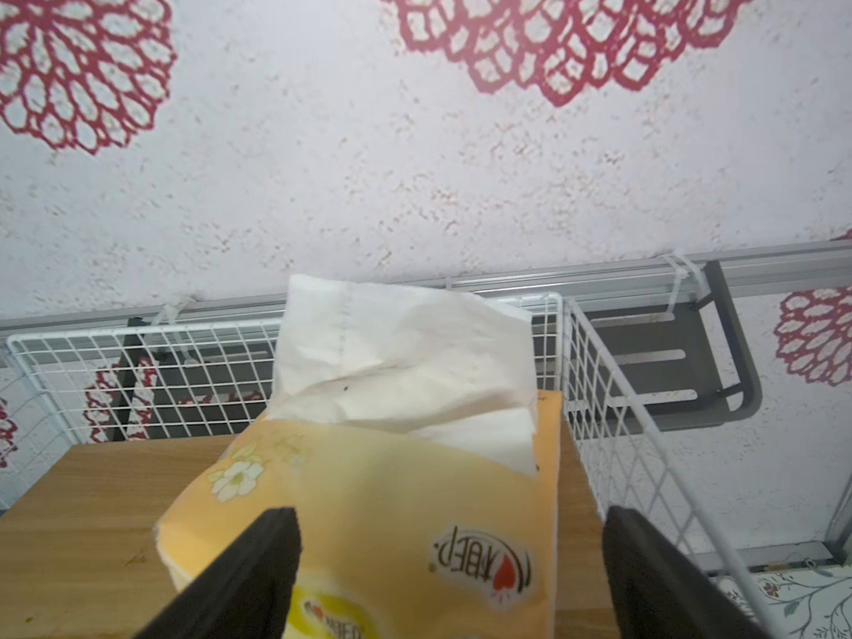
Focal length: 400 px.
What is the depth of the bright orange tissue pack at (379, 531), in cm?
12.4
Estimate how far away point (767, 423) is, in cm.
48.6
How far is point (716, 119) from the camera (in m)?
0.321
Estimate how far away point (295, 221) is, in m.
0.340
